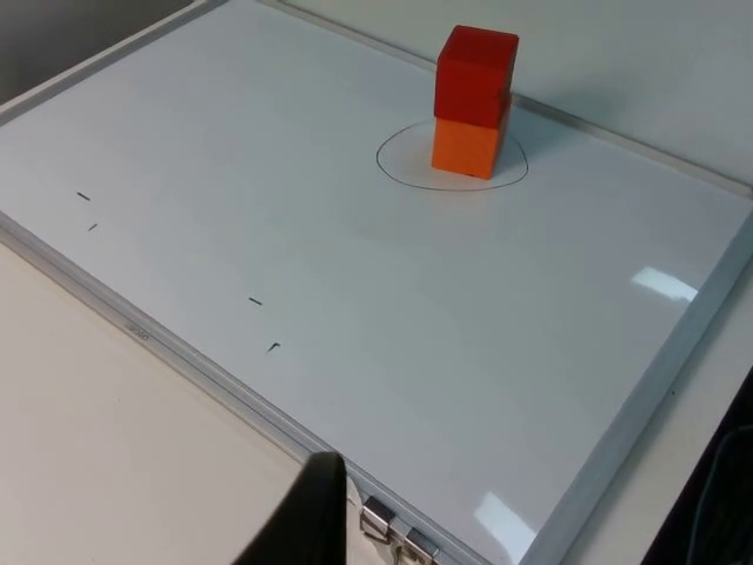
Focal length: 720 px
[request] Could you tell me the width of the red cube (mm)?
[reply] 55
[request] In this picture, how far from the camera is the whiteboard at (x=468, y=338) (mm)?
[reply] 487
